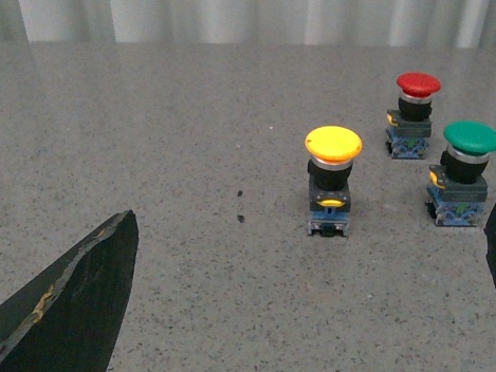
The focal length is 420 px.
### Were the wrist camera rolled upside down about its lens axis, would the yellow cap at pixel (333, 144) show up to the right or left of the red button at pixel (416, 84)?
right

### When swapping the red button at pixel (416, 84) and the yellow cap at pixel (333, 144), which object travels toward the right of the frame: the red button at pixel (416, 84) or the yellow cap at pixel (333, 144)?
the yellow cap

### Which of the red button at pixel (416, 84) or the yellow cap at pixel (333, 144) would a wiper moving upward from the image's bottom border reach sooner?
the yellow cap

### Which is safer from a crop that removes the bottom part of the photo, the red button at pixel (416, 84) or the yellow cap at pixel (333, 144)?
the red button

